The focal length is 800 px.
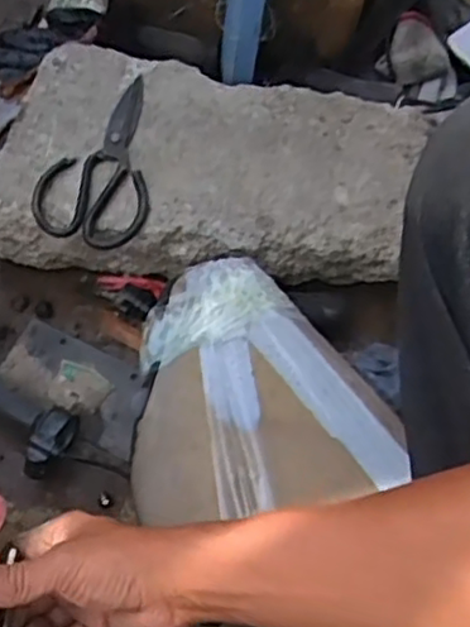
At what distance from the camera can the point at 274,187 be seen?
74.9cm

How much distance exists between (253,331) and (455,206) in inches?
11.09

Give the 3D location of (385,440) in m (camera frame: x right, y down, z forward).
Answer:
(0.113, 0.097, 0.620)

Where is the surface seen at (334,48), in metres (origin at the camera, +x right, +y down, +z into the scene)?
(0.100, -0.272, 0.854)

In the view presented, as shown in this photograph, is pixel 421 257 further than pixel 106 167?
No

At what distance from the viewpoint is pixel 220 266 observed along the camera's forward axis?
684mm

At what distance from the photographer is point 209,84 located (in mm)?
789

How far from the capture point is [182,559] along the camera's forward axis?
44.8 centimetres

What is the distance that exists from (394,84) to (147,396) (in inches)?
16.75

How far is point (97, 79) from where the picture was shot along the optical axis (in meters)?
0.787

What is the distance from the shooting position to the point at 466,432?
0.459 meters

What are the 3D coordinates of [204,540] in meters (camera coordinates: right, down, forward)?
(-0.018, 0.128, 0.449)

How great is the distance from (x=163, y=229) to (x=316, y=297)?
6.27 inches

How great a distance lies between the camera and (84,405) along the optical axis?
2.422ft

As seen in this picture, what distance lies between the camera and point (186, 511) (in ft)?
1.967

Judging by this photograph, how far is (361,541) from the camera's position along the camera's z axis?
1.340ft

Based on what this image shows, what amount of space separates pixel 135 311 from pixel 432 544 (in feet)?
1.475

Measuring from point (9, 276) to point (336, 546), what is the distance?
0.491 m

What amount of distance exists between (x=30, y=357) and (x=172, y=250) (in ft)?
0.553
